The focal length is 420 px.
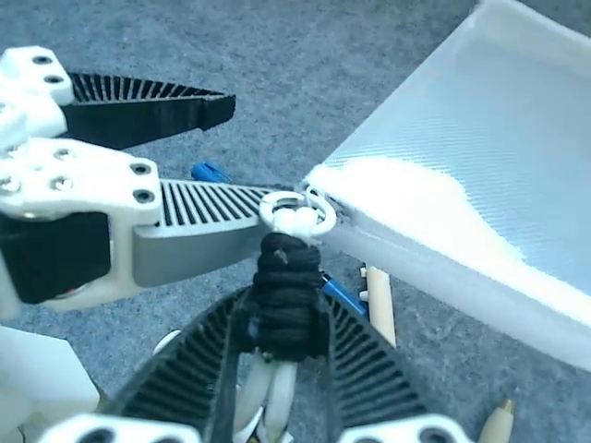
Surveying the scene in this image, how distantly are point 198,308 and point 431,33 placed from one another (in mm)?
247

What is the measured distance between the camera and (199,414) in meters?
0.081

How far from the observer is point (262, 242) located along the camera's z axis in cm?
11.8

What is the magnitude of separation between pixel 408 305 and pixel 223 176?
0.139 metres

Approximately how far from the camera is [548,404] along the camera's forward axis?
0.193m

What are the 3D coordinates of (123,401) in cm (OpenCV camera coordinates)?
(-3.4, 3.4, 7.8)

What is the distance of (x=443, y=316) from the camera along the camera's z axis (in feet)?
0.708

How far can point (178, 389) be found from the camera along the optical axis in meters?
0.085

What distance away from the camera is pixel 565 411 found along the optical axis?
0.191 metres

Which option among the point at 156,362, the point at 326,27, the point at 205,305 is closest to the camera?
the point at 156,362

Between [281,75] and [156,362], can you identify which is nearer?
[156,362]

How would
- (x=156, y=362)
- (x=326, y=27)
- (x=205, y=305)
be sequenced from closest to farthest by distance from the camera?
(x=156, y=362) → (x=205, y=305) → (x=326, y=27)

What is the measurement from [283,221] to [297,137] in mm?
170

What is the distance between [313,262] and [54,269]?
6.3cm

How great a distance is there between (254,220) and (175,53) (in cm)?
26.3

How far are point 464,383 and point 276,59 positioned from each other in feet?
0.814

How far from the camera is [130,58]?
336 mm

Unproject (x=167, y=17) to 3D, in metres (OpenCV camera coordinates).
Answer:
(-0.117, -0.172, 0.351)

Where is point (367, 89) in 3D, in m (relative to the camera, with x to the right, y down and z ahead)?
(0.042, -0.091, 0.287)

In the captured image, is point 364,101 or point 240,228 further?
point 364,101

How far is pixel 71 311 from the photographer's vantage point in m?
0.250

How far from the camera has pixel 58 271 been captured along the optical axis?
0.092 metres
